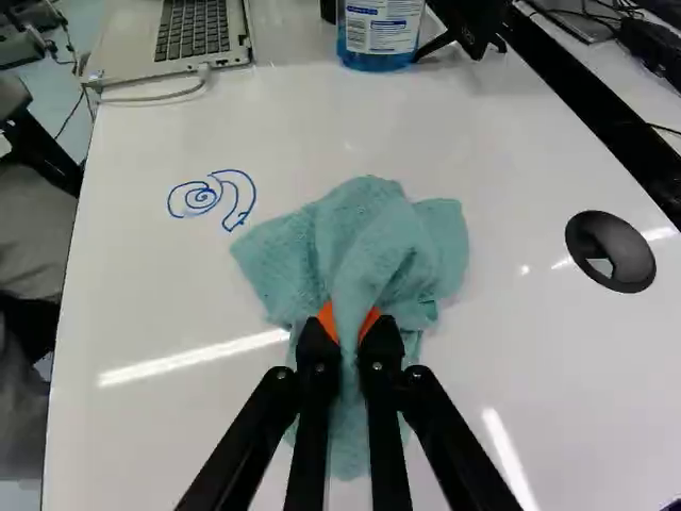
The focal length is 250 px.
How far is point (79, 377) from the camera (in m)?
0.182
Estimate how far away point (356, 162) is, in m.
0.282
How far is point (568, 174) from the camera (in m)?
0.283
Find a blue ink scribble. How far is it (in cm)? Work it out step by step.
Position in the image: (202, 197)
Edges: (175, 186), (254, 206)
Apparent size = sqrt((254 - 175)^2 + (206 - 186)^2) = 81 px
True size ≈ 8.6 cm
Distance = focal length * true size / apparent size = 250 * 8.6 / 81 = 26.5 cm
